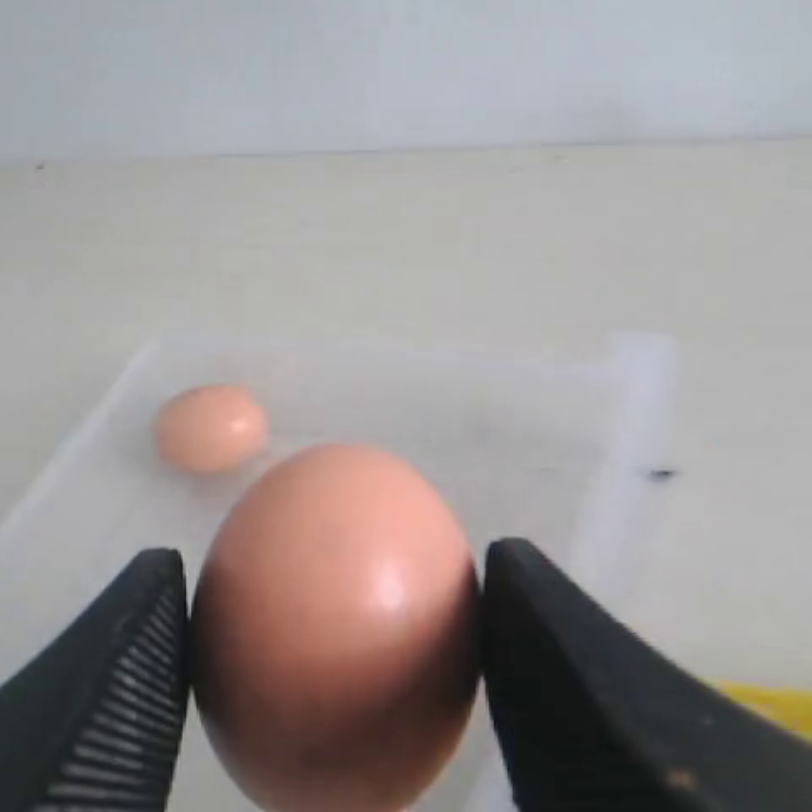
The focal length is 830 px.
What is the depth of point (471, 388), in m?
0.402
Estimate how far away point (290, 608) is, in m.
0.107
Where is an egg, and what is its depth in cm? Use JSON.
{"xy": [334, 658], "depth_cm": 10.5}
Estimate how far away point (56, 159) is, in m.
0.712
